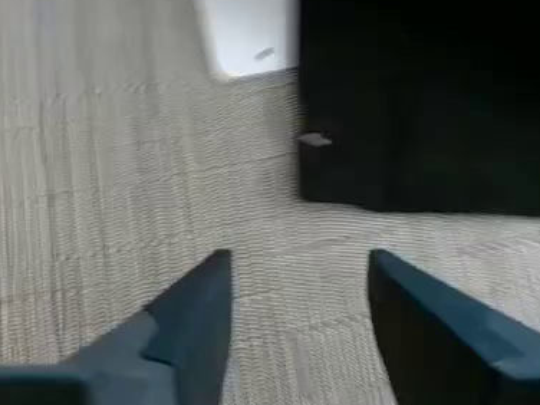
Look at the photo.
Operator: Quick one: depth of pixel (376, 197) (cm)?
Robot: 15 centimeters
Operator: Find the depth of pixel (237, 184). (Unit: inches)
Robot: 6 inches
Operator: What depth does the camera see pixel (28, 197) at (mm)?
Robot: 153 millimeters
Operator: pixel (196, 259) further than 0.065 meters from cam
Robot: yes
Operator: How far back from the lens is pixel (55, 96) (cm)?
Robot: 16 centimeters
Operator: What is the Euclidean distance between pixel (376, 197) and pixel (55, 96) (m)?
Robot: 0.12 meters
